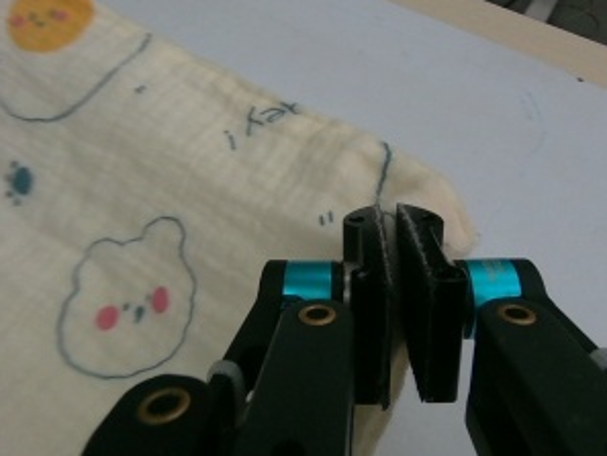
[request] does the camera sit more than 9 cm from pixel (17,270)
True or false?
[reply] True
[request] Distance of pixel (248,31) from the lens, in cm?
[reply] 24.6 cm
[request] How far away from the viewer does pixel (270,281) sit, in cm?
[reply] 8.3 cm
